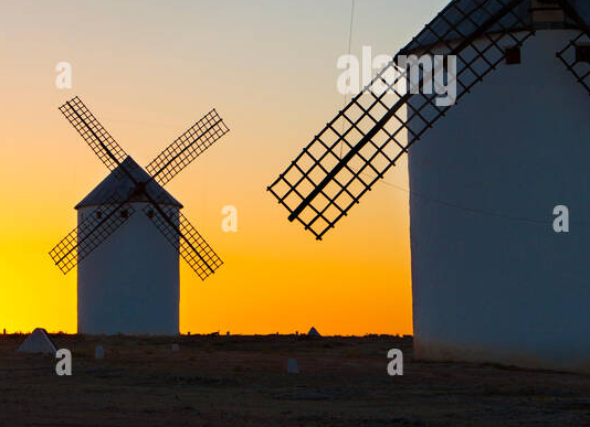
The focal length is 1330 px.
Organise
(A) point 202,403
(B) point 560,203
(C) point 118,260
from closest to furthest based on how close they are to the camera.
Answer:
(A) point 202,403, (B) point 560,203, (C) point 118,260

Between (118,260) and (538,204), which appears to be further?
(118,260)

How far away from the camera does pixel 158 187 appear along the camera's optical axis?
53420mm

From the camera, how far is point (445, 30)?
25844 mm

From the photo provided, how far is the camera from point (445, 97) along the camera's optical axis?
25.8 m

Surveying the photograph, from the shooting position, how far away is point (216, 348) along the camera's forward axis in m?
42.0

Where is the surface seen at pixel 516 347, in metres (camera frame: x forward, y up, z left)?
(24.94, -2.51, -4.16)

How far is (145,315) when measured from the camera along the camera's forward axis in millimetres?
51591

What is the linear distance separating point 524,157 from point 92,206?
29880mm

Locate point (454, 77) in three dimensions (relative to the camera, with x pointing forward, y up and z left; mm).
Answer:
(25536, 2627, -3087)

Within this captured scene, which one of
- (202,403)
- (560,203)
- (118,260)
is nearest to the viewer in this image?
(202,403)

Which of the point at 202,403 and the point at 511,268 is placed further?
the point at 511,268

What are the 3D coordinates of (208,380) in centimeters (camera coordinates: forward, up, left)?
(2399, -294, 152)

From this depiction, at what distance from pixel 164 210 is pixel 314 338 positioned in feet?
25.2

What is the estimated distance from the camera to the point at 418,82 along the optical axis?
26277 millimetres

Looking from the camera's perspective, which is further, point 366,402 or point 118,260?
point 118,260

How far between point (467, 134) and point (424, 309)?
3766 mm

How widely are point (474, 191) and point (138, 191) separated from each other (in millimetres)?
28137

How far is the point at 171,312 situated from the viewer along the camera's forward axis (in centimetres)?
5243

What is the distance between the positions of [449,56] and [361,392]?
7.75 metres

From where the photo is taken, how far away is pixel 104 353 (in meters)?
34.7

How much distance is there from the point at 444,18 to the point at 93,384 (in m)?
9.75

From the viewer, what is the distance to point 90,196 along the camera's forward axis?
52827mm
